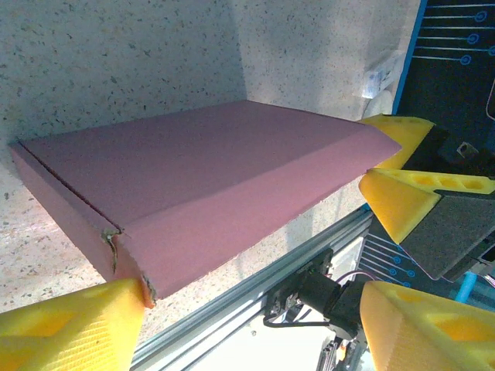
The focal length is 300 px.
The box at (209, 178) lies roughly 59 millimetres from the fingertips.
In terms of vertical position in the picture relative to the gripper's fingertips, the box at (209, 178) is further up.
